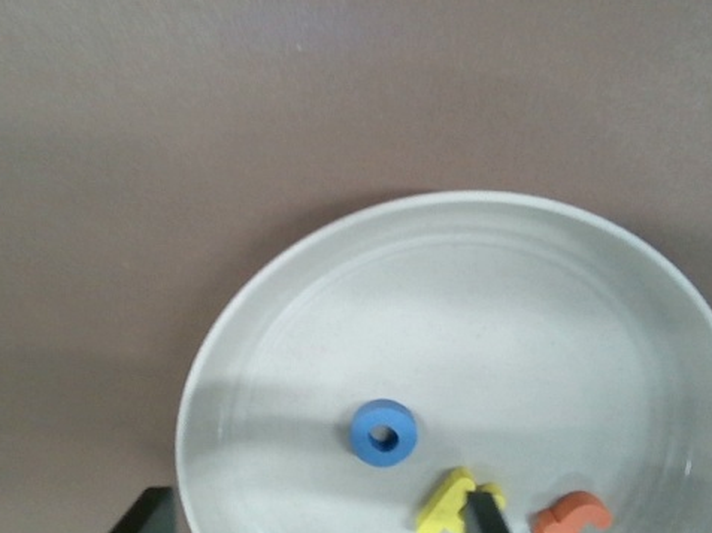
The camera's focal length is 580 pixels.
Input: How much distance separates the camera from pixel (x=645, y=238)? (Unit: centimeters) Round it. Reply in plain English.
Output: 21 cm.
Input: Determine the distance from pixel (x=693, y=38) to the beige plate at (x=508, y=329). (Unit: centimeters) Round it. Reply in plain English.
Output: ~11 cm
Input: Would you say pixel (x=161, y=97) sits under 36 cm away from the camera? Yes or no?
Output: yes
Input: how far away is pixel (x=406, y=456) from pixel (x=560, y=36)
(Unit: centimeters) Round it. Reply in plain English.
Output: roughly 16 cm
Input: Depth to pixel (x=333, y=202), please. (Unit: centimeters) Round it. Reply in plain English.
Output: It's roughly 21 cm from the lens.
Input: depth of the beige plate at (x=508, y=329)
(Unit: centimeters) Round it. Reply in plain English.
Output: Roughly 21 cm from the viewpoint.
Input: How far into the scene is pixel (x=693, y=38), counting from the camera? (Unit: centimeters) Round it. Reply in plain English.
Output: About 19 cm from the camera.
